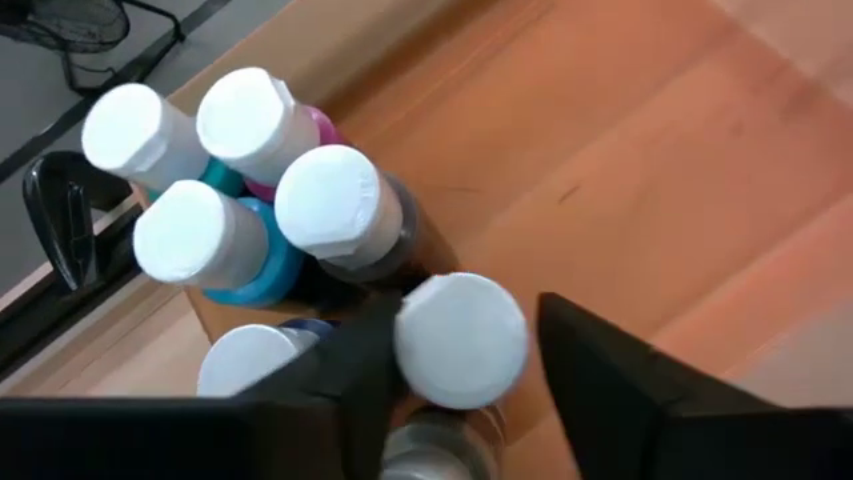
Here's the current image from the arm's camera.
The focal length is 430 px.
width of the white cap at [460, 331] in scene: 2.7 centimeters
measured depth of the tall pink paint bottle at [259, 128]: 11.1 centimeters
